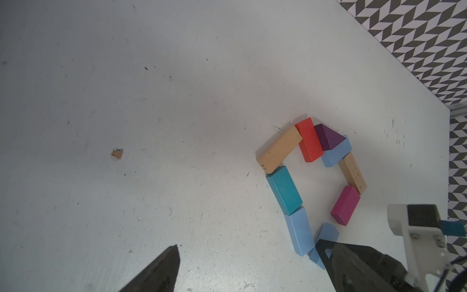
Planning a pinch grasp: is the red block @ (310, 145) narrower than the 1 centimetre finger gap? No.
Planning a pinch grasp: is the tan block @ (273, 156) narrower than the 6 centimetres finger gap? Yes.
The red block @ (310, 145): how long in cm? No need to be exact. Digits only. 6
